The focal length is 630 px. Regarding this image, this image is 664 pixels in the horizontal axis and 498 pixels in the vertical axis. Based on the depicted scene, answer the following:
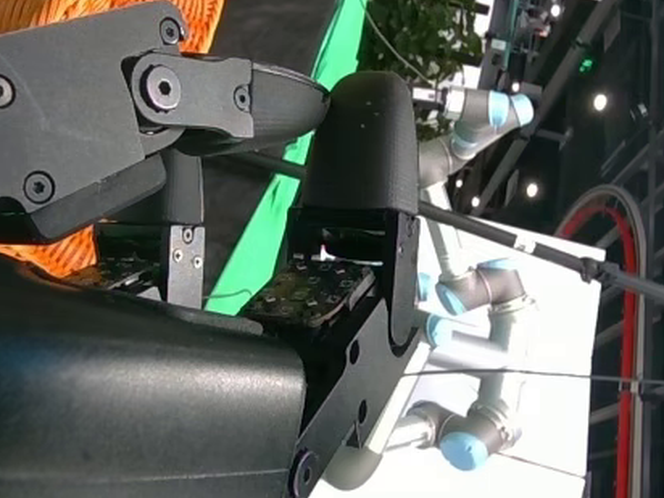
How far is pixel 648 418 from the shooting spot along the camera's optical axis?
439.9 cm

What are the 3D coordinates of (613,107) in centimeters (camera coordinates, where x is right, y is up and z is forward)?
(244.3, 123.5, 542.5)

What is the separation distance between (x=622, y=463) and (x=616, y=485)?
17.9 cm

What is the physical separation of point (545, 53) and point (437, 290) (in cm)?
491.8

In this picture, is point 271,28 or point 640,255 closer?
point 271,28

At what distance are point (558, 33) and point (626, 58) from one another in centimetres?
84.3

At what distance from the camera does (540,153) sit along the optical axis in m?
6.256

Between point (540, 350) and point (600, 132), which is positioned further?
point (600, 132)

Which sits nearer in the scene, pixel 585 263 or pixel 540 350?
pixel 585 263

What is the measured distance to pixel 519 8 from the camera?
19.458 feet

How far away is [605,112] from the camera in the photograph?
554.2 cm

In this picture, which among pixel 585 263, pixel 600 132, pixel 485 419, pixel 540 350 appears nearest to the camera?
pixel 585 263

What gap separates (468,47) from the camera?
4.673 m

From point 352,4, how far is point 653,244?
160.79 inches

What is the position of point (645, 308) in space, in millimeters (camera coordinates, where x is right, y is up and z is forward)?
(2319, -438, 4726)

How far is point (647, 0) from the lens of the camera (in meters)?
5.078

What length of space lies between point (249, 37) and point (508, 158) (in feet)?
18.176

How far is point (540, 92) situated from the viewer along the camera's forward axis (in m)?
5.976

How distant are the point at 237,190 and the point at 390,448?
1.009 m

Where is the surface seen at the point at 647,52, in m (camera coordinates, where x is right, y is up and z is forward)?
(2.534, 1.583, 4.987)

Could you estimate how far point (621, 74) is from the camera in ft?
17.497

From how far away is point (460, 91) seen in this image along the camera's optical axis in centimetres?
138.3

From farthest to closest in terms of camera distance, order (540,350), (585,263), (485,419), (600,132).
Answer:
(600,132), (540,350), (485,419), (585,263)
